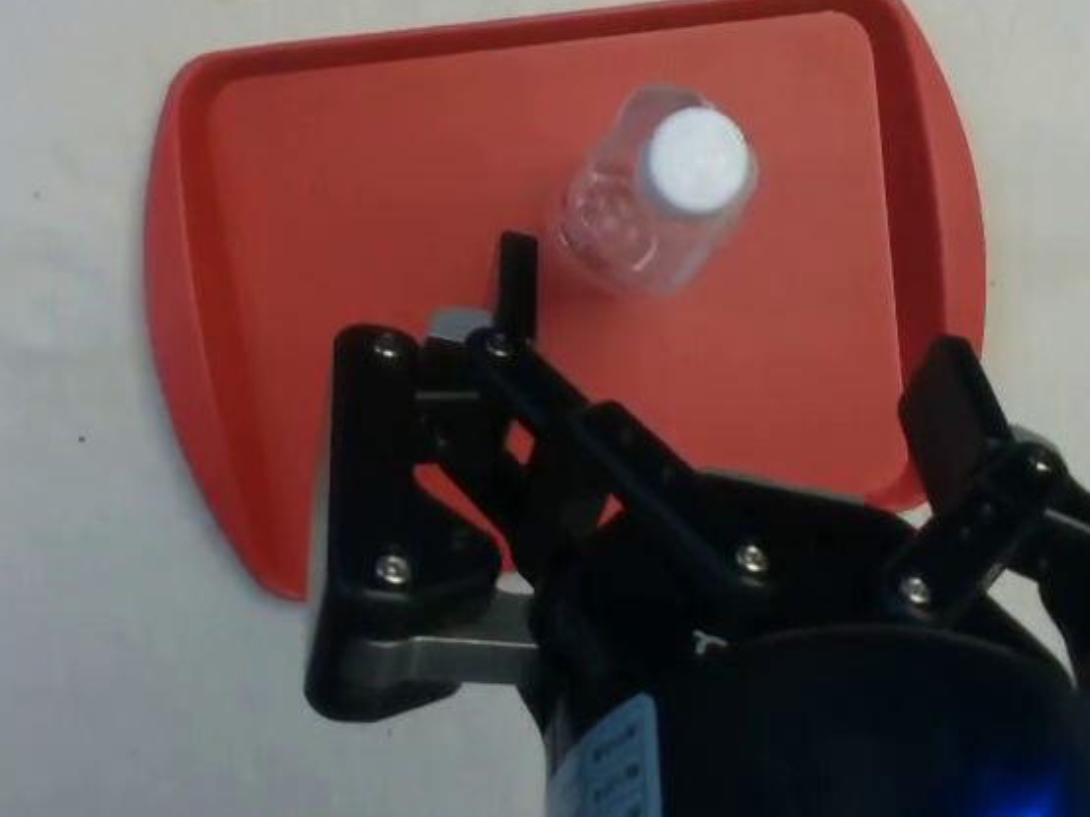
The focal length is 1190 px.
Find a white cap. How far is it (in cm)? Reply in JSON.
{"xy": [696, 158], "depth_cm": 35.1}
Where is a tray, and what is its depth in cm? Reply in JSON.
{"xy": [338, 181], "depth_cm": 56.9}
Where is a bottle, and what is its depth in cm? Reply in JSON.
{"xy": [656, 197], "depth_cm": 35.6}
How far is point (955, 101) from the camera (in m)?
0.597
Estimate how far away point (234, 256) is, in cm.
56.6
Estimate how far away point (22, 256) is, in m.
0.559
